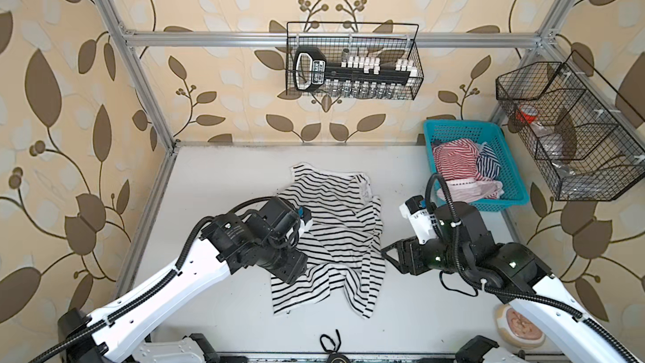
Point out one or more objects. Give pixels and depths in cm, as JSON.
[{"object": "black white tool set", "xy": [353, 76], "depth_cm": 84.9}, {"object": "red white striped tank top", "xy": [456, 160], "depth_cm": 107.3}]
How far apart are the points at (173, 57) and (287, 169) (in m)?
0.506
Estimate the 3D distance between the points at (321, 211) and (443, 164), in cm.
43.1
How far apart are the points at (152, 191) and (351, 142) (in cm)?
75.4
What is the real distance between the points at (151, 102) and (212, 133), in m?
0.229
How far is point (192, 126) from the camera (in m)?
1.209
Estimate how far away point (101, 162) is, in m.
0.872
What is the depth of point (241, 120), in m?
1.194
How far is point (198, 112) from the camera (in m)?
1.175
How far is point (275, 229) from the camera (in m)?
0.566
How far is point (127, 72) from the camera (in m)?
0.998
